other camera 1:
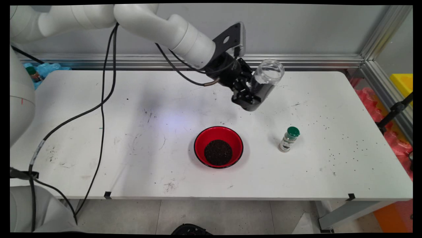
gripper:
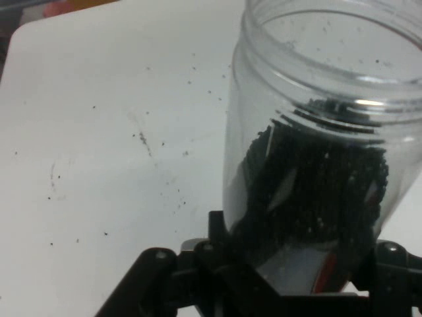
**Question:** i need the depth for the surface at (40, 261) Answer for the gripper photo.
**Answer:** I'd say 42.3 cm.

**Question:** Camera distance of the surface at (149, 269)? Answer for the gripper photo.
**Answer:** It's 12.0 cm away.

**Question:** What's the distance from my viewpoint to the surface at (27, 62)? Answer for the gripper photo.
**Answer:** The depth is 60.0 cm.

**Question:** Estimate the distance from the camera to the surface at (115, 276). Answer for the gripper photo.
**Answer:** Estimated at 39.9 cm.

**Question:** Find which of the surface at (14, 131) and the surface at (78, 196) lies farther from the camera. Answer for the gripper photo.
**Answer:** The surface at (14, 131) sits farther back.

